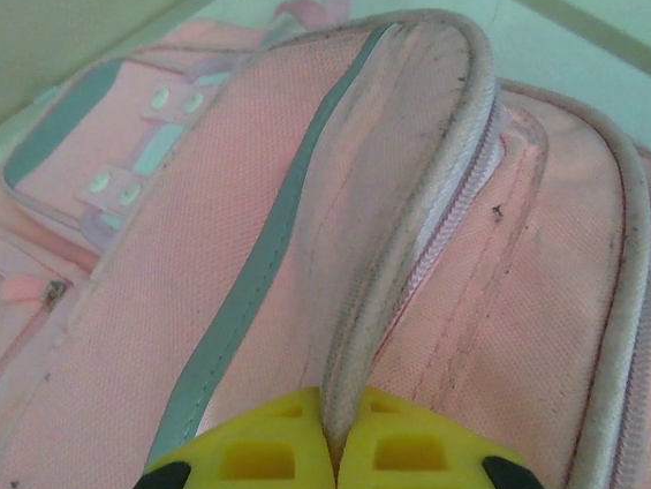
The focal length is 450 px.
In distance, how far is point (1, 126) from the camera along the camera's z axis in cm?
36.7

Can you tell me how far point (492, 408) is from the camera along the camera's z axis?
105mm

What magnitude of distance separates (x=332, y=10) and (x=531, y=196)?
0.364 meters

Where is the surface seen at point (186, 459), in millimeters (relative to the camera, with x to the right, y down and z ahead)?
(-20, 31, 64)

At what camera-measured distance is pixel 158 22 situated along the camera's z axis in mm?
417

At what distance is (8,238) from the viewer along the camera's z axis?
267 mm

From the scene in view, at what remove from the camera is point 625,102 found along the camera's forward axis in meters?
0.392

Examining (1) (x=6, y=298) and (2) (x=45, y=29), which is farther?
(2) (x=45, y=29)

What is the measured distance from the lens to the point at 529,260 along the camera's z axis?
0.120m

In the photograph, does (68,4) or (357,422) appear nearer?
(357,422)

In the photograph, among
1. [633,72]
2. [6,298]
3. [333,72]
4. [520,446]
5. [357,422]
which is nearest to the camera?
[357,422]

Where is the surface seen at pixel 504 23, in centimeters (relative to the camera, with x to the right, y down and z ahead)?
(17.0, -21.1, 42.6)

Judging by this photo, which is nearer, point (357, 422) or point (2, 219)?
point (357, 422)

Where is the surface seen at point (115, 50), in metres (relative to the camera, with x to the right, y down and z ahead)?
(-0.189, -0.175, 0.405)

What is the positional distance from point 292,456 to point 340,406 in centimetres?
1.3

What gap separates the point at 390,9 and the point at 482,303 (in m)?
0.394

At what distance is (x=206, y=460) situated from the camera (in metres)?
0.064

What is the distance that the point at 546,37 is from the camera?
420 mm

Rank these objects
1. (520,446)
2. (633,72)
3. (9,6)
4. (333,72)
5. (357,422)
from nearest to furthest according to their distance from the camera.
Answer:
1. (357,422)
2. (520,446)
3. (333,72)
4. (9,6)
5. (633,72)

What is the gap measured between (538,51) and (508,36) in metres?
0.031

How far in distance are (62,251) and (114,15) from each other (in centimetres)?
24.9

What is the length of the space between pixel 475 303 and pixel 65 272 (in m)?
0.235

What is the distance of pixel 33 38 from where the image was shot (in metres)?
0.359
